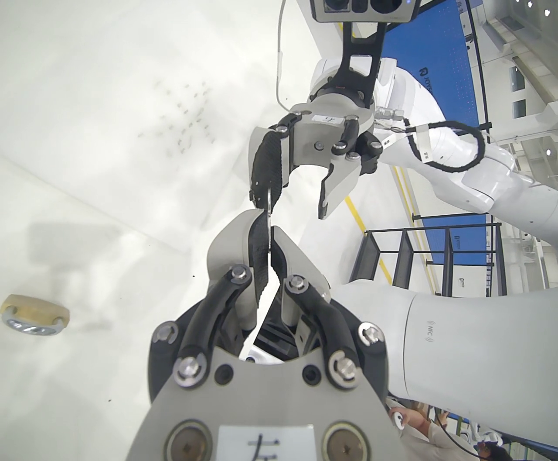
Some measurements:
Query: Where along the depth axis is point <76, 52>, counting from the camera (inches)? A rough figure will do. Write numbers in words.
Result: seven inches
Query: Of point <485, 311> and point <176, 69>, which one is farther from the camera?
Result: point <485, 311>
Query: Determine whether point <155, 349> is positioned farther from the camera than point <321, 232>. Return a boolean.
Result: false
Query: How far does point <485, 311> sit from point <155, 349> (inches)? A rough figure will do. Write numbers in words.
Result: twenty-one inches
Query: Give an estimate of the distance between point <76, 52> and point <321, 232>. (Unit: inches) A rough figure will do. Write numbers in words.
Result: seventy-one inches
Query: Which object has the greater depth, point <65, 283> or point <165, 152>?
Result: point <165, 152>
